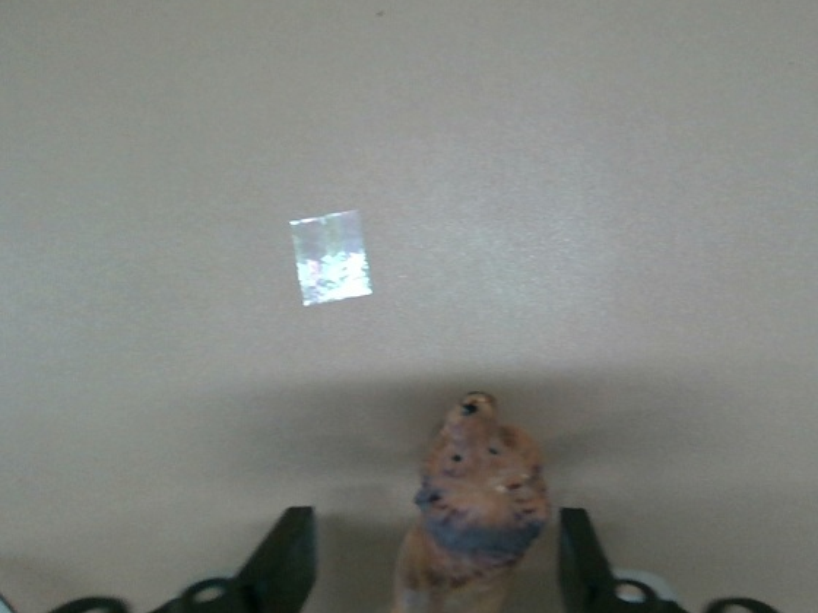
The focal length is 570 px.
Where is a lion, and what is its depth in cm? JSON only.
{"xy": [471, 524], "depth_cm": 13.4}
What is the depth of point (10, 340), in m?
0.192
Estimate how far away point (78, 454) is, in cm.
19.2
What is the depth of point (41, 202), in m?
0.192
